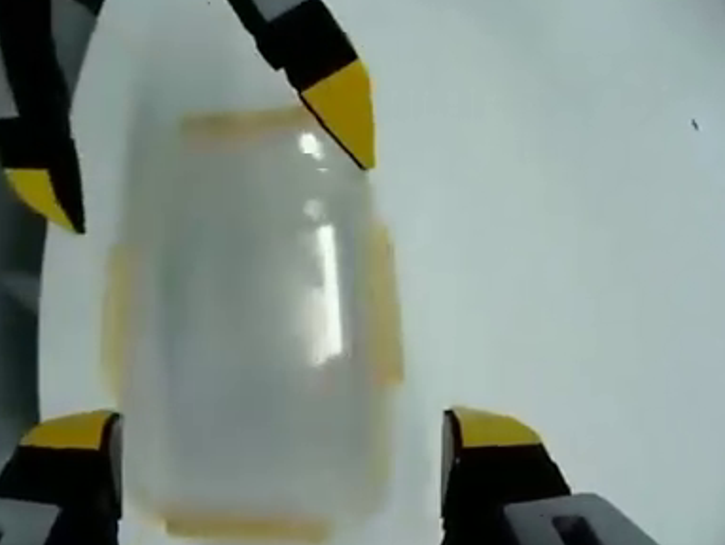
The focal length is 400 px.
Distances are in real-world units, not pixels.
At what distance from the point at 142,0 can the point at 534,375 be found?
1.494 feet

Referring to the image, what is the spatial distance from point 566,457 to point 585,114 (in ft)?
0.822

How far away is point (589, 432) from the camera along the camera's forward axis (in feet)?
0.698

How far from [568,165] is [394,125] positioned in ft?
0.437

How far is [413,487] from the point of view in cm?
19.9

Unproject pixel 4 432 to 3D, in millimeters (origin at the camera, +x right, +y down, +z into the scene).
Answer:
(-208, 110, 159)

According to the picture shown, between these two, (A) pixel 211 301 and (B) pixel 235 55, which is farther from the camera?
(B) pixel 235 55

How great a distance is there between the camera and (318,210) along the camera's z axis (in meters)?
0.235

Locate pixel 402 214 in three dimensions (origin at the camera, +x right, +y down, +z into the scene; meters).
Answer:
(0.024, -0.034, 0.239)

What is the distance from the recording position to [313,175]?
9.50 inches

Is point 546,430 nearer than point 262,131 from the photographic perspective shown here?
Yes

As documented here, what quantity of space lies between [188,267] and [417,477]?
0.179 m

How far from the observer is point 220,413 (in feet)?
0.658

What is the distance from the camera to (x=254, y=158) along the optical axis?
0.794ft

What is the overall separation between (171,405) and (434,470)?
150 mm

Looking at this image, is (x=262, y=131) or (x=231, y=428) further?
(x=262, y=131)

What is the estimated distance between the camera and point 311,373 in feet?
0.693

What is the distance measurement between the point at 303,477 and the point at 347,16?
33.4 centimetres

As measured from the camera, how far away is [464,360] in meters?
0.220

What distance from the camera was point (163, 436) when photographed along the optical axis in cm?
19.3

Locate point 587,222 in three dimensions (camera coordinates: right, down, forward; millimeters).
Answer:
(160, -29, 249)
